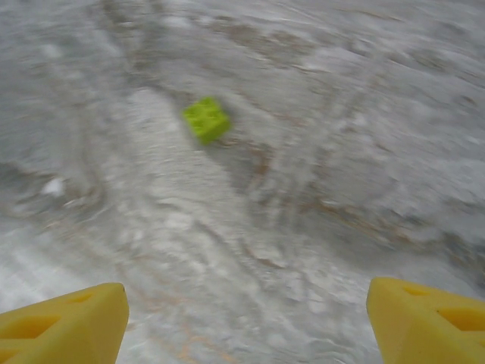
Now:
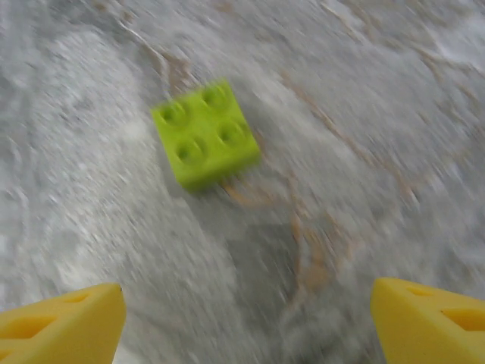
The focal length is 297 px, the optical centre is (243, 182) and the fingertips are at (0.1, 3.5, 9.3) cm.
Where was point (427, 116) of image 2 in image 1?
[303, 94]
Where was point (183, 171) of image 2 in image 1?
[198, 131]
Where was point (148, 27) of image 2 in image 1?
[171, 82]
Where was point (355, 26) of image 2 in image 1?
[266, 62]
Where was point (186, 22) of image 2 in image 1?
[189, 76]
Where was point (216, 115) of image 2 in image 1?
[209, 109]
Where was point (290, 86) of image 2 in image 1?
[240, 94]
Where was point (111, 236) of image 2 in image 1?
[170, 171]
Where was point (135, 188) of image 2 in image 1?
[177, 150]
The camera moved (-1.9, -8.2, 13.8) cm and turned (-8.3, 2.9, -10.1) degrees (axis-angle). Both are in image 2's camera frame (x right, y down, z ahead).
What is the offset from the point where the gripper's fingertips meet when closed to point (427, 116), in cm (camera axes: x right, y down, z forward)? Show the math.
Match in image 1: (303, 94)
Lens distortion: small
With the camera's turn undone = (303, 94) rotated by (8.3, -2.9, 10.1) degrees = (309, 58)
Disparity in x = 309 − 427 = -118 px
Pixels from centre = 309 − 243 = 66 px
Depth = (focal length × move right − pixels from centre × move ahead) / disparity = (297 × (-1.9) − 66 × 13.8) / (-118) = (-564.3 − 910.8) / (-118) = -1475.1 / (-118) = 12.5 cm
Right of the camera = (x − centre x) × depth / focal length = (427 − 243) × 12.5 / 297 = 7.7 cm
Down from the camera = (y − centre y) × depth / focal length = (116 − 182) × 12.5 / 297 = -2.8 cm
Offset = (right, down, depth) − fingertips = (7.7, -2.8, 12.5) − (0.1, 3.5, 9.3) = (7.6, -6.3, 3.2) cm
Between the fingers? no
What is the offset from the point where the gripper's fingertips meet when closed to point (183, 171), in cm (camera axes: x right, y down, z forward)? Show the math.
Match in image 1: (198, 131)
Lens distortion: small
With the camera's turn undone = (198, 131) rotated by (8.3, -2.9, 10.1) degrees = (195, 76)
Disparity in y = 76 − 171 = -95 px
Pixels from centre = 76 − 182 = -106 px
Depth = (focal length × move down − pixels from centre × move ahead) / disparity = (297 × (-8.2) − (-106) × 13.8) / (-95) = (-2435.4 − (-1462.8)) / (-95) = -972.6 / (-95) = 10.2 cm
Right of the camera = (x − centre x) × depth / focal length = (183 − 243) × 10.2 / 297 = -2.1 cm
Down from the camera = (y − centre y) × depth / focal length = (171 − 182) × 10.2 / 297 = -0.4 cm
Offset = (right, down, depth) − fingertips = (-2.1, -0.4, 10.2) − (0.1, 3.5, 9.3) = (-2.2, -3.9, 0.9) cm
Between the fingers? no
